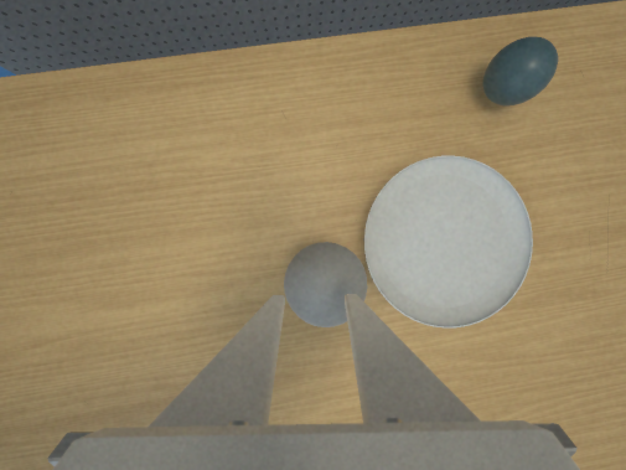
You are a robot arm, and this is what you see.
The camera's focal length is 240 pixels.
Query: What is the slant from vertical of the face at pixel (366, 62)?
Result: approximately 90°
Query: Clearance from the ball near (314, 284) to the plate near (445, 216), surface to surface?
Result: approximately 1 centimeter
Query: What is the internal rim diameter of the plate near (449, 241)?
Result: approximately 13 centimeters
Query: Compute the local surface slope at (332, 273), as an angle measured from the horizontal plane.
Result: approximately 24°
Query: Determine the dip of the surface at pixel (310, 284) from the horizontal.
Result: approximately 25°
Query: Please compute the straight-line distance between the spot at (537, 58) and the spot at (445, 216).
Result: approximately 12 centimeters
